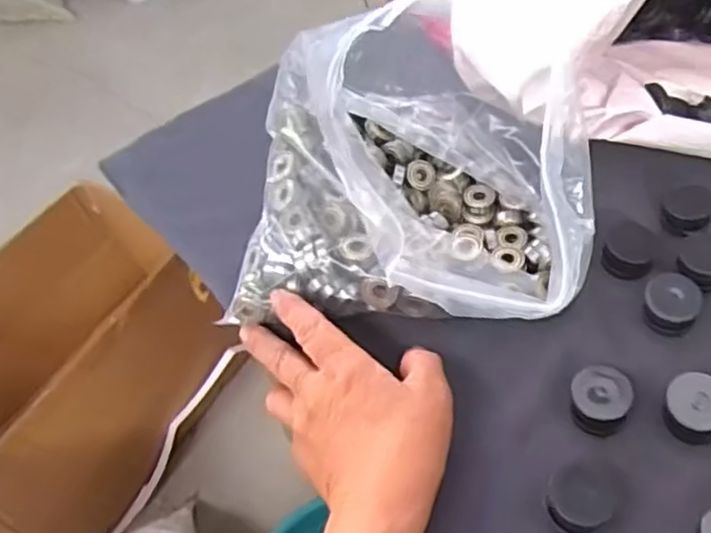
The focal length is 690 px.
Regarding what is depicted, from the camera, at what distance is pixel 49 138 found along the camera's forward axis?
4.595 ft

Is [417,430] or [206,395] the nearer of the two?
[417,430]

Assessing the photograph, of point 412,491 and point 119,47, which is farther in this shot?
point 119,47

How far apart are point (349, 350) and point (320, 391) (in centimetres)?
2.6

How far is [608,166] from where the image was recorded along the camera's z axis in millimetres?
455

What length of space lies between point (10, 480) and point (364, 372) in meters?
0.555

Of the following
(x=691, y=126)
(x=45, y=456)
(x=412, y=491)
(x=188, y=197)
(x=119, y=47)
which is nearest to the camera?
(x=412, y=491)

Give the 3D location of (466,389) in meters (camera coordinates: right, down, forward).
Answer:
(0.065, 0.069, 0.389)

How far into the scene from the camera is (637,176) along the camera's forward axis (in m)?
0.452

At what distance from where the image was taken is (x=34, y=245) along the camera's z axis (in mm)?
975

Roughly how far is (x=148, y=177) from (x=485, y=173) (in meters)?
0.257

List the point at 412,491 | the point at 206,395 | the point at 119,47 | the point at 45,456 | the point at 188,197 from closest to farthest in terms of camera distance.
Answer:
the point at 412,491 < the point at 188,197 < the point at 45,456 < the point at 206,395 < the point at 119,47

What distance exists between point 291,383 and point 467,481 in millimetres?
110

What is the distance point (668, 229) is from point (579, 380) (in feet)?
0.450

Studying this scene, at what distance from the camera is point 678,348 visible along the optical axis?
39.6 cm

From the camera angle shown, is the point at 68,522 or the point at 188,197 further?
the point at 68,522

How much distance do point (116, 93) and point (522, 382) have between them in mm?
1344

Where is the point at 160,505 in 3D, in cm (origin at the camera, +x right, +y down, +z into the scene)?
(-23.4, 29.4, 91.8)

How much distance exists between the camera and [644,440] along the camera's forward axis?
36.4cm

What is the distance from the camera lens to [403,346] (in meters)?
0.409

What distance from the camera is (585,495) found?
13.16 inches

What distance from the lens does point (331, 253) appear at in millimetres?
420

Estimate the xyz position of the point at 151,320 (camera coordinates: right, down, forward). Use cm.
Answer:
(-22.9, 6.0, 84.3)
